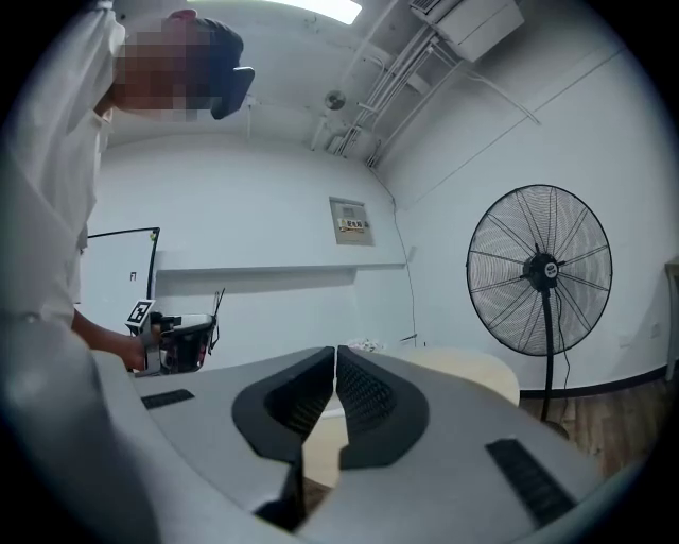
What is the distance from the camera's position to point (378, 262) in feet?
5.252

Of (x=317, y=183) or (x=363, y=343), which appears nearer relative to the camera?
(x=363, y=343)

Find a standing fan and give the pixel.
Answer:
(541, 270)

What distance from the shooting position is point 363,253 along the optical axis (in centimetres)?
155.7

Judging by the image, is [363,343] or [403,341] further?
[403,341]

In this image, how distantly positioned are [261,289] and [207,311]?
45.5 centimetres

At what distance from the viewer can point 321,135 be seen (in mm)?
1648

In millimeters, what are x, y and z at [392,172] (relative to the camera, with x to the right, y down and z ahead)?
(730, -1330, 1968)

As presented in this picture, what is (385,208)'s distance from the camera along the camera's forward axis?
1.947 metres

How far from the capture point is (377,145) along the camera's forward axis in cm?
185.7

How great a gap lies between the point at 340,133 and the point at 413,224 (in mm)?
1461

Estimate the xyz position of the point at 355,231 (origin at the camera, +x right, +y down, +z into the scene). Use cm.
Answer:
(17.8, -40.1, 166.9)

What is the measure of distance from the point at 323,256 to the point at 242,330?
875 mm

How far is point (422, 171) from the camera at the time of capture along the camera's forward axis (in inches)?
61.99

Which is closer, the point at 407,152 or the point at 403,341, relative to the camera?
the point at 403,341

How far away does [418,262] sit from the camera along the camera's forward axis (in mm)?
1747

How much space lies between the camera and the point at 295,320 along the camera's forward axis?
125.3 centimetres

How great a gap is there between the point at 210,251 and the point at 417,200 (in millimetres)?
2099
